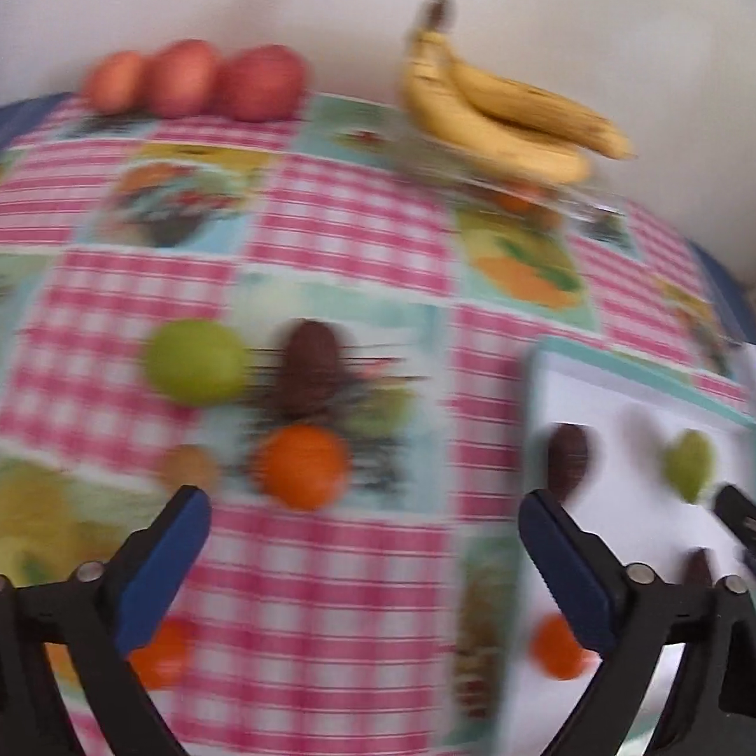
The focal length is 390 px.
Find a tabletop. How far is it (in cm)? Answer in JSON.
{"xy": [349, 228], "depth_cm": 22.8}
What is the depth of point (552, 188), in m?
0.233
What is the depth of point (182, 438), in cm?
16.4
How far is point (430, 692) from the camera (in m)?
0.135
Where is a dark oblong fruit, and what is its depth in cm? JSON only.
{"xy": [312, 378], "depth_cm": 16.4}
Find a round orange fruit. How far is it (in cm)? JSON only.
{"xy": [302, 467], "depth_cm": 14.4}
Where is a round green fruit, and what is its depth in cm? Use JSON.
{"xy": [196, 362], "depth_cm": 14.8}
